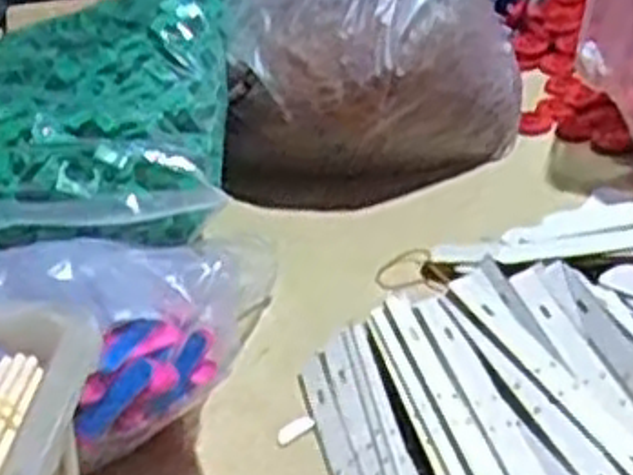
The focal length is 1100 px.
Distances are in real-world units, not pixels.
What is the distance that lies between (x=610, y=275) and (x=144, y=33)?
14.20 inches

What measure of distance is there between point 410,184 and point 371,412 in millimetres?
286

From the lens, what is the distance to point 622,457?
0.512 metres

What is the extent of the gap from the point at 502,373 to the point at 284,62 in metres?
0.312

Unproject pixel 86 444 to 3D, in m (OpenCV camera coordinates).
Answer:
(-0.118, 0.106, 0.560)

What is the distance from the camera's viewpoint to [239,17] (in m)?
0.830

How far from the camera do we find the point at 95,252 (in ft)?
1.897

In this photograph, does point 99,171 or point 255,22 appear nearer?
point 99,171

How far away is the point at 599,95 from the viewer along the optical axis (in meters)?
0.885

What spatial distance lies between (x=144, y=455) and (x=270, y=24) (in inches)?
13.81

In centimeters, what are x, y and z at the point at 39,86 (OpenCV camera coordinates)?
(-19.4, -10.5, 75.8)

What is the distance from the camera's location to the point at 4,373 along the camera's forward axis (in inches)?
16.71

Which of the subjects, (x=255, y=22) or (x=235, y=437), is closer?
(x=235, y=437)

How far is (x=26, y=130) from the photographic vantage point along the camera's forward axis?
0.686m

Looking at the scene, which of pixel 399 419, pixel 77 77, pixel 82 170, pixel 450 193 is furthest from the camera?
pixel 450 193

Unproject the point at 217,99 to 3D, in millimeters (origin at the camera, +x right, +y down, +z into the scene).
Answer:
(-68, -95, 756)

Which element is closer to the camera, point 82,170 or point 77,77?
point 82,170

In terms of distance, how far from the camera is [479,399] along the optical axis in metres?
0.571

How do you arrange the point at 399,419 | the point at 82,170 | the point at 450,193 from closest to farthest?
the point at 399,419 → the point at 82,170 → the point at 450,193

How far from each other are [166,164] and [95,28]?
0.229 meters

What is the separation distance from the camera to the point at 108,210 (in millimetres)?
628

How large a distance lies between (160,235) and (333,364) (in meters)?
0.123

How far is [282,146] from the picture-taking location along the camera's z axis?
32.09 inches
